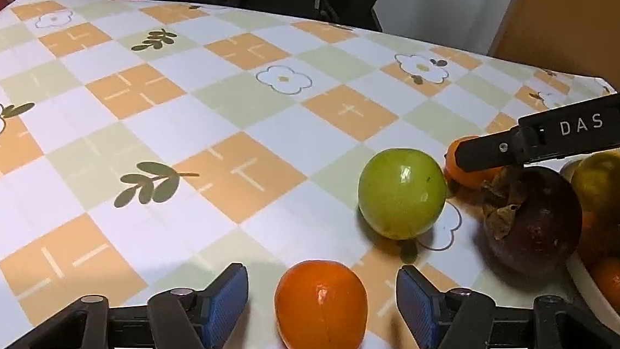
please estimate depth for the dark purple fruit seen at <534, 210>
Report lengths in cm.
roughly 18.9 cm
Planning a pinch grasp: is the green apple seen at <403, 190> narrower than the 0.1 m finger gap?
yes
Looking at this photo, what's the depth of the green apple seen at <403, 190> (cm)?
roughly 19.4 cm
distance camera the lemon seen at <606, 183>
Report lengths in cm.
roughly 23.5 cm
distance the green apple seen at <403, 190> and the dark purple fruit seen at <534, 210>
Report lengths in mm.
roughly 70 mm
